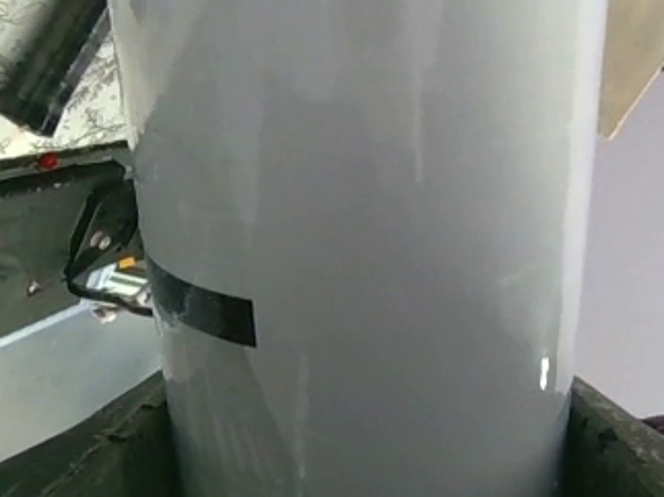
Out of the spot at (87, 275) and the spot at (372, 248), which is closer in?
spot at (372, 248)
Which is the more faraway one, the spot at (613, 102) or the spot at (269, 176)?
spot at (613, 102)
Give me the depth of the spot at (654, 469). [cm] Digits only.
9.0
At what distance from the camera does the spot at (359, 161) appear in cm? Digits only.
8.4
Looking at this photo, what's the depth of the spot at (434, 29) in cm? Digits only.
7.9
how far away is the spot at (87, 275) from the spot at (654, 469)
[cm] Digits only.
51.5
